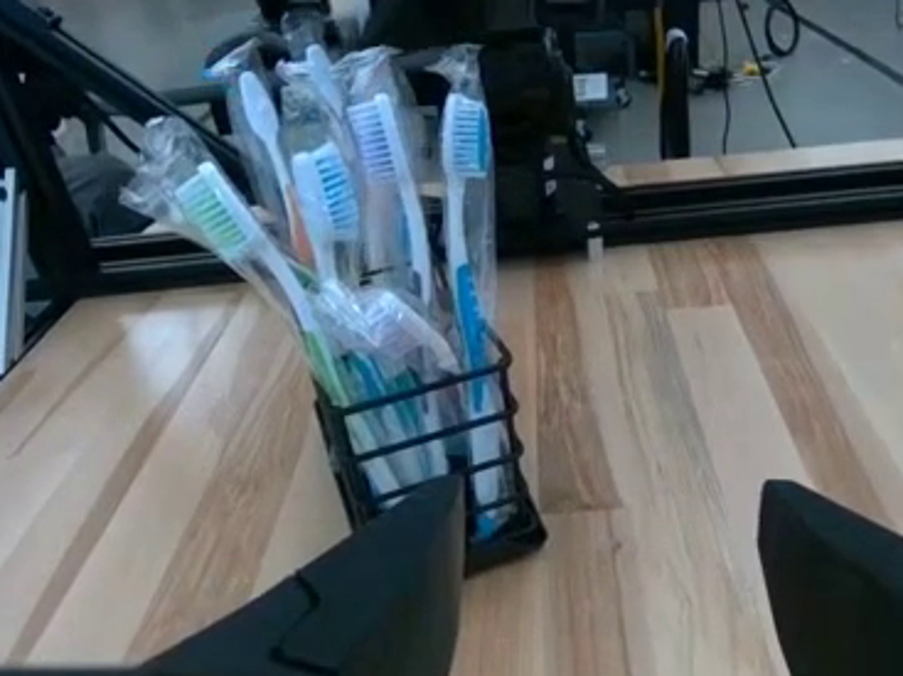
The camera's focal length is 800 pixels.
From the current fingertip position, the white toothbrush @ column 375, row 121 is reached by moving 6.7 centimeters to the left, 4.0 centimeters up and 19.2 centimeters forward.
